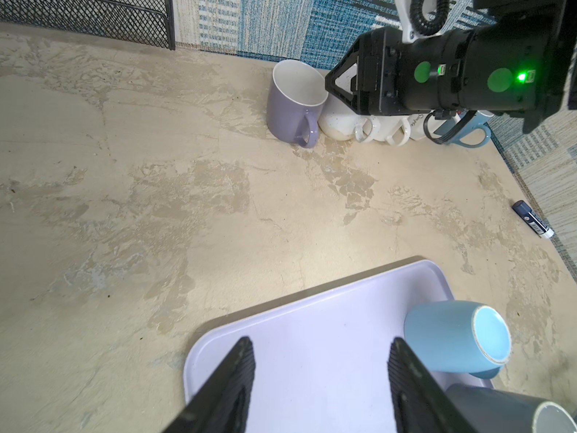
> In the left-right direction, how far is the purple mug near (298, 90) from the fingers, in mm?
38 millimetres to the left
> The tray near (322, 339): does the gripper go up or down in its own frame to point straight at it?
down
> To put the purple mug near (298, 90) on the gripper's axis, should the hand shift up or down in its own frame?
up
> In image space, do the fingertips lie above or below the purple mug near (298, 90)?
below
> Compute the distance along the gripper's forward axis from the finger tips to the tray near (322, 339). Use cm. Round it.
15 centimetres
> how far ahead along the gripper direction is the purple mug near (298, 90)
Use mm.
393 millimetres
